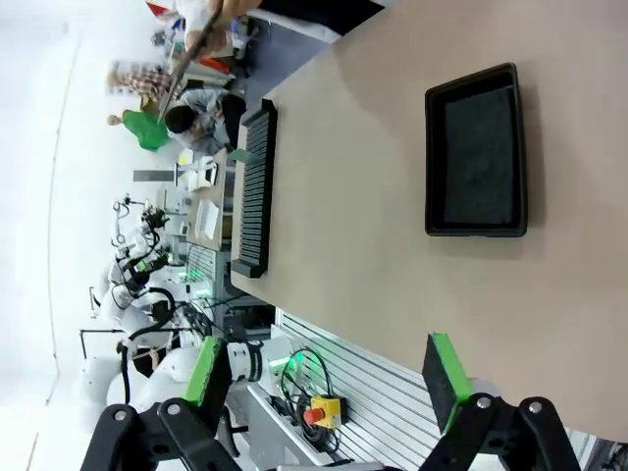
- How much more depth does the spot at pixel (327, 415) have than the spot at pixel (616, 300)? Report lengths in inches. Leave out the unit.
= 22.7
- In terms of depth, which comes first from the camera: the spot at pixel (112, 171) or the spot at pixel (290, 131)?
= spot at pixel (290, 131)
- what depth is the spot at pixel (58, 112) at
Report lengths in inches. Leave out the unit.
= 152.4
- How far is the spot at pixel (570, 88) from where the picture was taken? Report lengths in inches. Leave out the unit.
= 10.7
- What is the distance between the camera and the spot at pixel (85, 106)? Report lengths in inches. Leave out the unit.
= 161.0
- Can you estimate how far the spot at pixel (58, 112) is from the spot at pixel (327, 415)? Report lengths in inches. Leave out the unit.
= 211.6
